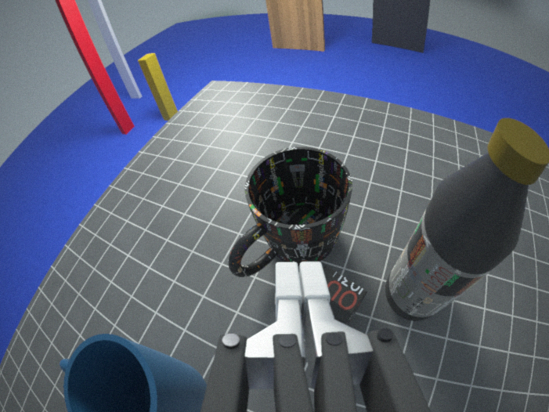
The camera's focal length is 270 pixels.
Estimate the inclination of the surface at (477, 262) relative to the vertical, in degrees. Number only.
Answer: 0
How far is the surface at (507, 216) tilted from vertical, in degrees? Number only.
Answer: 25
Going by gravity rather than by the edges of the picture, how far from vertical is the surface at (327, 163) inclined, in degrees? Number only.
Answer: 2
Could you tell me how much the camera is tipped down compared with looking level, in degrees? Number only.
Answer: 52
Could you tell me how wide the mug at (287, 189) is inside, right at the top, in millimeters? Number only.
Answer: 79
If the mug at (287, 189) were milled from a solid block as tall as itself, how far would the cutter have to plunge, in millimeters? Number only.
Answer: 78
